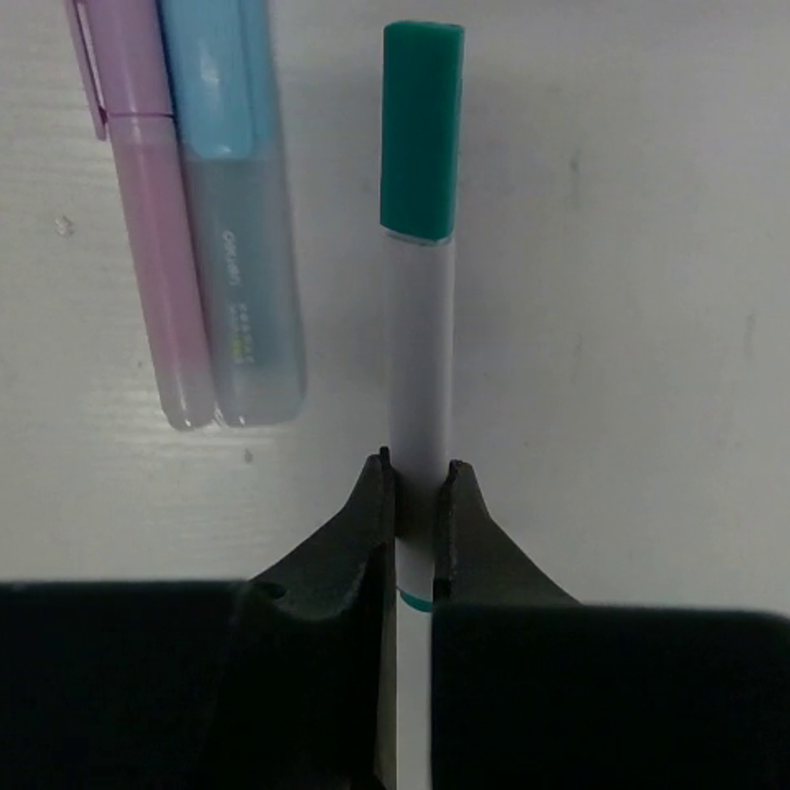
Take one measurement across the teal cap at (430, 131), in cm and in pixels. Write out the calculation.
True span ≈ 1.2 cm
Edge pixels: (383, 130), (458, 132)
Span in the image = √((458 − 383)² + (132 − 130)²) = 75 px
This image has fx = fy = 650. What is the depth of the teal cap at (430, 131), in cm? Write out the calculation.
Depth = focal length × true span / span in the image = 650 × 1.2 / 75 = 10.4 cm
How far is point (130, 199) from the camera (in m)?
0.153
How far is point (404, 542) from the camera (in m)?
0.102
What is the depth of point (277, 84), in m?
0.168
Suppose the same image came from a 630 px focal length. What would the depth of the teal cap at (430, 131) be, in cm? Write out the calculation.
Depth = focal length × true span / span in the image = 630 × 1.2 / 75 = 10.1 cm
